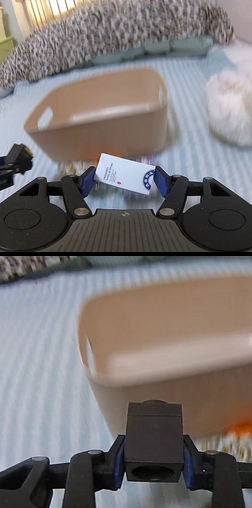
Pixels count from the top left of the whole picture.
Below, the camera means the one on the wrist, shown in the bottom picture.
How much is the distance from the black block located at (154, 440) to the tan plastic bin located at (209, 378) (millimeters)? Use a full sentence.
Measured in 3D, the distance from the black block located at (154, 440) to the tan plastic bin located at (209, 378) is 98 mm.
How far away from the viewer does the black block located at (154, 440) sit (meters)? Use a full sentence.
The estimated depth of the black block located at (154, 440) from the camera is 0.121 m.
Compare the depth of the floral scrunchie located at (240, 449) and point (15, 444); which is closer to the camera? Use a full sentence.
Checking the floral scrunchie located at (240, 449) against point (15, 444), the one with less depth is the floral scrunchie located at (240, 449).
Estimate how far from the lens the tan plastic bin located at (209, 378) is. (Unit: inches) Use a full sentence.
Looking through the camera, the tan plastic bin located at (209, 378) is about 7.8 in away.
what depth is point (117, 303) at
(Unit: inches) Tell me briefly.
Point (117, 303) has a depth from the camera of 13.8 in.
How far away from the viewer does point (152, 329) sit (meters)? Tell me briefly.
Point (152, 329) sits 0.387 m from the camera.
